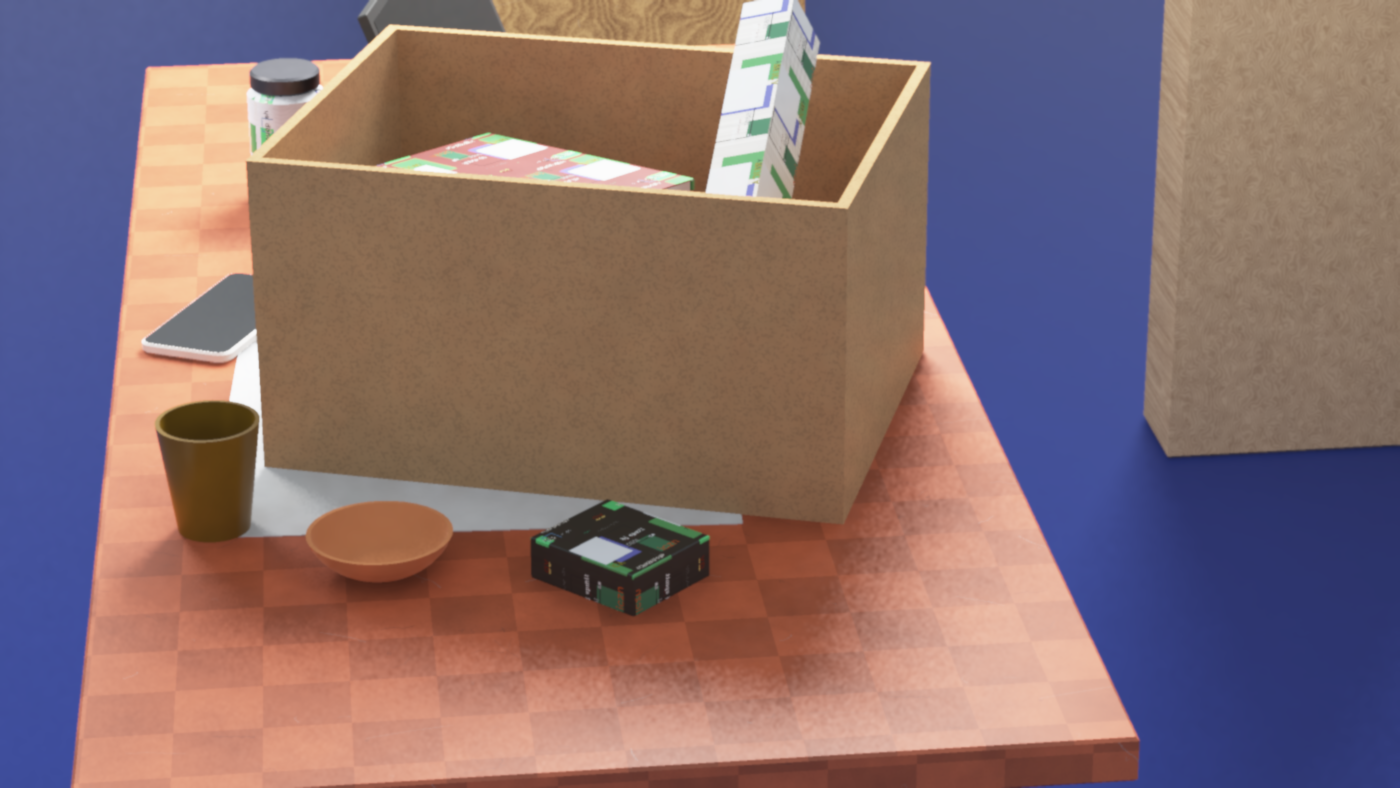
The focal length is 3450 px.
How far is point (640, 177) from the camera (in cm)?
235.0
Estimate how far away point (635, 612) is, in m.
2.131
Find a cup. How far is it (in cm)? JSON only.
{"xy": [210, 466], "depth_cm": 219.9}
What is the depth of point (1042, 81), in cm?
545.1
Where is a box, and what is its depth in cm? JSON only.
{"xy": [765, 102], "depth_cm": 229.8}
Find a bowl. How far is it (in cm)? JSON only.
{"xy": [379, 539], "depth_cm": 222.0}
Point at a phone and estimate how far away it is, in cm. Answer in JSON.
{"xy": [210, 324], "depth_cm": 254.6}
